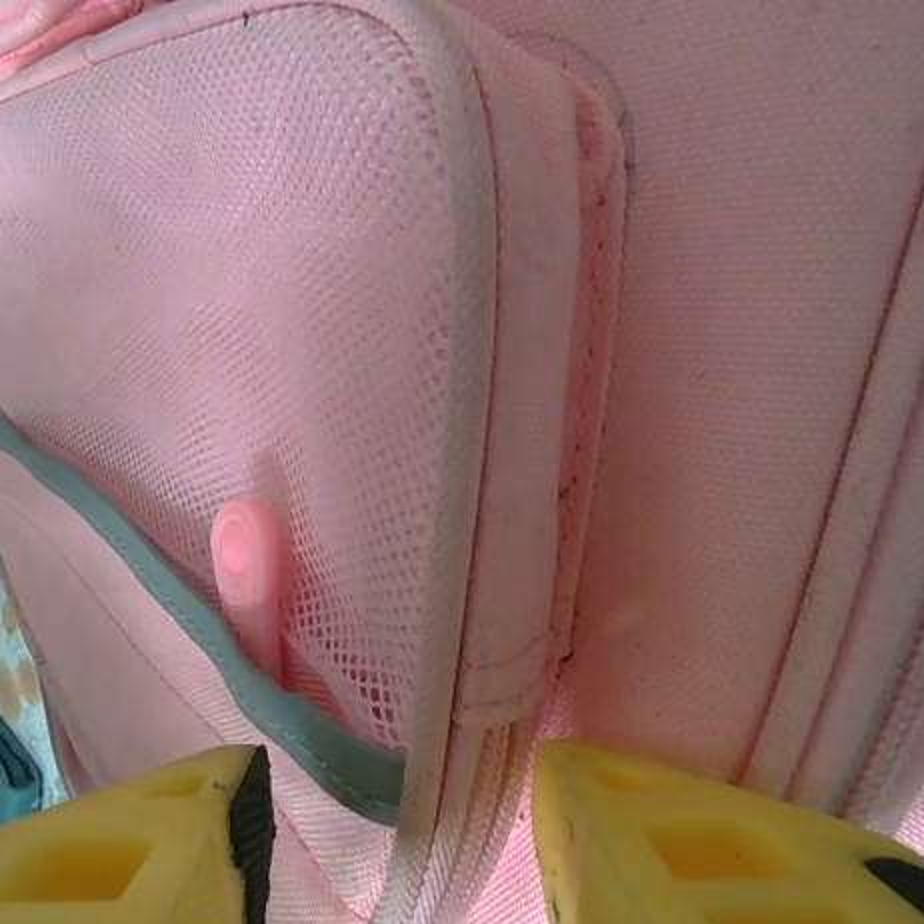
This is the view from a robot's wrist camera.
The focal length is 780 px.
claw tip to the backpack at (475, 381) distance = 4.8 centimeters
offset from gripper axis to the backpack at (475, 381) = right by 0.8 centimeters, up by 4.7 centimeters
